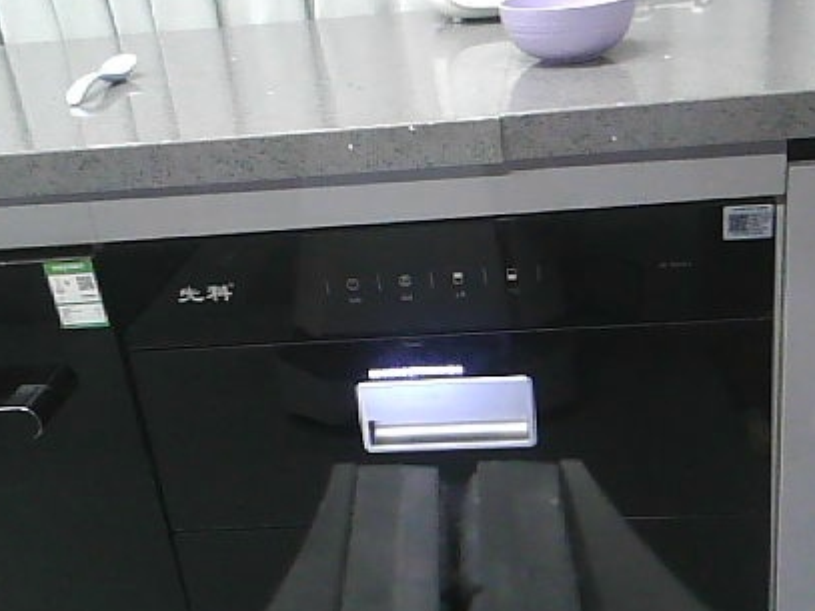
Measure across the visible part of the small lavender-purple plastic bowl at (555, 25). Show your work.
Actual size: about 11.8 cm
Edge pixels: (503, 25), (629, 25)
Size in pixels = 629 - 503 = 126 px
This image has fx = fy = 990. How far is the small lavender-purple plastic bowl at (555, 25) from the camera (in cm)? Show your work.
Depth = focal length * actual size / size in pixels = 990 * 11.8 / 126 = 92.7 cm
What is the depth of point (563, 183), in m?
0.830
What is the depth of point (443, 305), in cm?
88.8
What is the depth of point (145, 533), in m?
1.009
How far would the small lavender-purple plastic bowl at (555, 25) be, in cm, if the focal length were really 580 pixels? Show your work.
Depth = focal length * actual size / size in pixels = 580 * 11.8 / 126 = 54.3 cm
